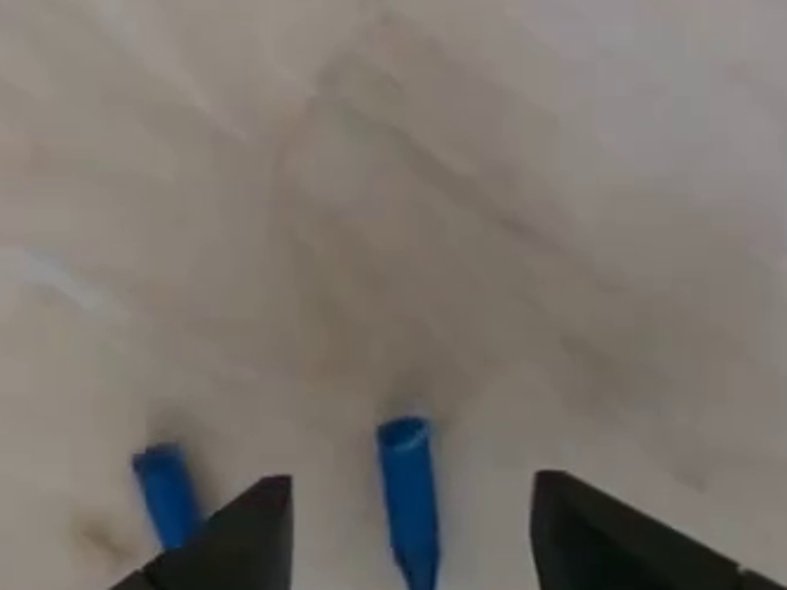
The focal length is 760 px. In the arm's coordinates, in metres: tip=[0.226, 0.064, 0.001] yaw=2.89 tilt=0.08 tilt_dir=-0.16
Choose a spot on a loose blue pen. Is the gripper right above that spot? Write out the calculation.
Loose blue pen: at (407, 506)
Where the gripper would land: (409, 474)
Error right in the image ≈ 0.001 m
Error up in the image ≈ -0.006 m
Image right, in the arm's axes = (cos(yaw), sin(yaw)) = (cos(2.89), sin(2.89)) = (-0.969, 0.249)
Image up, in the arm's axes = (-sin(yaw), cos(yaw)) = (-0.249, -0.969)
Move = error right × image right + error up × image up = 0.001 × (-0.969, 0.249) + (-0.006) × (-0.249, -0.969) = (0.001, 0.006) m
Goal = tip + move = (0.226, 0.064) + (0.001, 0.006) = (0.227, 0.070) m
Length of the move = √(0.001² + 0.006²) = 0.006 m
Lined up (within 0.02 m)? 0.006 < 0.02, so yes
